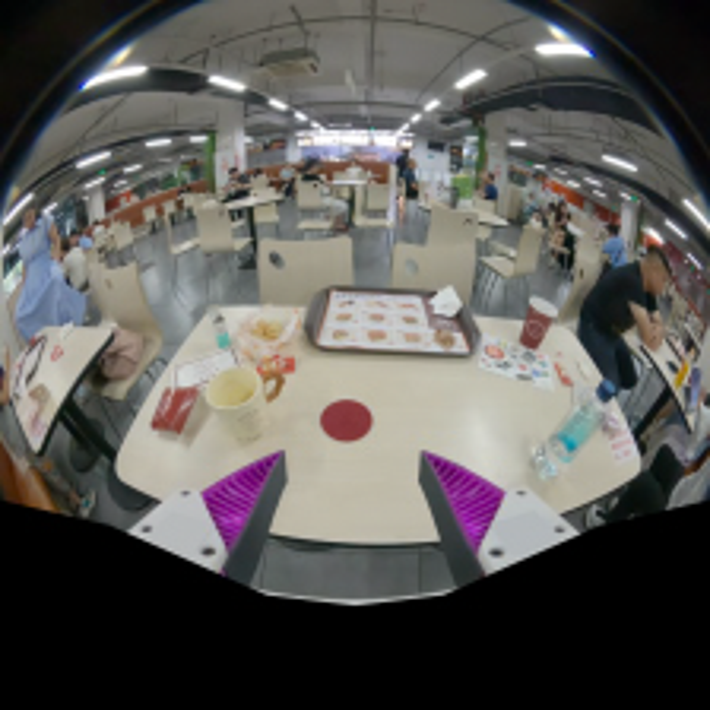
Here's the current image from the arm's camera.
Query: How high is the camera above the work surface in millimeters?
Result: 402
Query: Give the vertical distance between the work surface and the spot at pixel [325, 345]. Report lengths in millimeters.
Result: 0
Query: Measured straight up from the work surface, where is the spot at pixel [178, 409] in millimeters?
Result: 39
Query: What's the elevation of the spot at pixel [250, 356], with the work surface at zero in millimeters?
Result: 19
